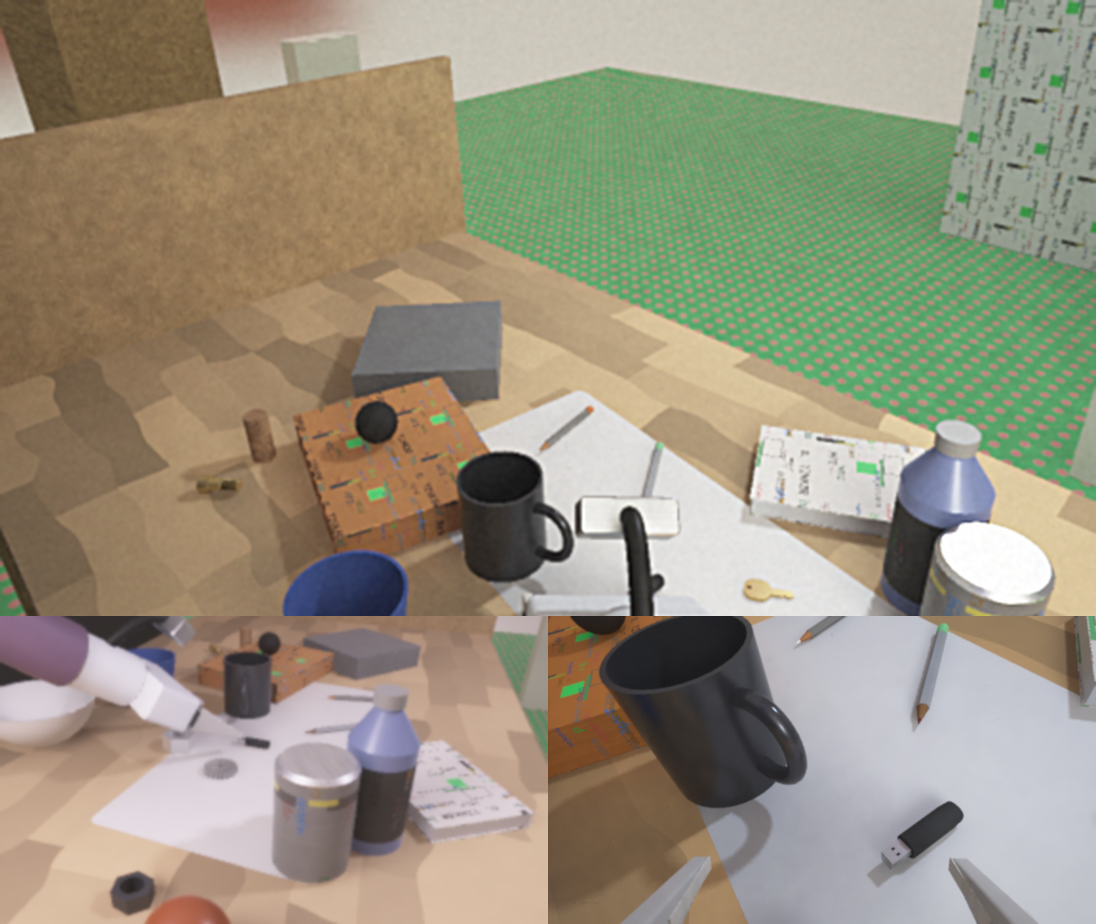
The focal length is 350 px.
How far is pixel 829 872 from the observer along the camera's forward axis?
171 millimetres

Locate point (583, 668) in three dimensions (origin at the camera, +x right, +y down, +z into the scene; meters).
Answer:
(-0.183, -0.078, 0.266)

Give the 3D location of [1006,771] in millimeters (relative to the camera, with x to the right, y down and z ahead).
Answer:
(105, 1, 197)

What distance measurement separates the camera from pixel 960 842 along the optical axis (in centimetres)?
17.2

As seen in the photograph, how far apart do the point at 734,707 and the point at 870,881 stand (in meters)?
0.104

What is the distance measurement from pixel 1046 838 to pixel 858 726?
126mm

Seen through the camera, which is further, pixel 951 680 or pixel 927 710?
pixel 951 680

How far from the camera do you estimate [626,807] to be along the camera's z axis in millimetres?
216

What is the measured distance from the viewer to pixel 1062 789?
0.605 ft

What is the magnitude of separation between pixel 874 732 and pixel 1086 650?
6.43 inches

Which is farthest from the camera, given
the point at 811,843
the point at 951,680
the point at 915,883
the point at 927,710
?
the point at 951,680

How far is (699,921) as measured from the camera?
163mm

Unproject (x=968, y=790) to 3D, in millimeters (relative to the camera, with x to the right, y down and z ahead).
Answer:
(81, 11, 192)

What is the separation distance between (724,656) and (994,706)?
0.584 ft

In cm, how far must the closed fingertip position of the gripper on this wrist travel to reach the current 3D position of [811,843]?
4.4

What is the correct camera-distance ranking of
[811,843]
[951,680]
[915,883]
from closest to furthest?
[915,883], [811,843], [951,680]

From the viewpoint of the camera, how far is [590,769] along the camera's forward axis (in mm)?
243

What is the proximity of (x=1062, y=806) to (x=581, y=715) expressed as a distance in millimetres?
289

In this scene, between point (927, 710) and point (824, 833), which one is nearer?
point (824, 833)

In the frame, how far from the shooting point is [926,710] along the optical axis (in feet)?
0.752

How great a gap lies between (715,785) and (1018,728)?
187 mm

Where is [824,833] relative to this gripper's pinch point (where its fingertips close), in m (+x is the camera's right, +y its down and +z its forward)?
(-0.002, -0.003, 0.046)

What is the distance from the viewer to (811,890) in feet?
0.544

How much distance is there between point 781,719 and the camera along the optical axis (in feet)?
0.484
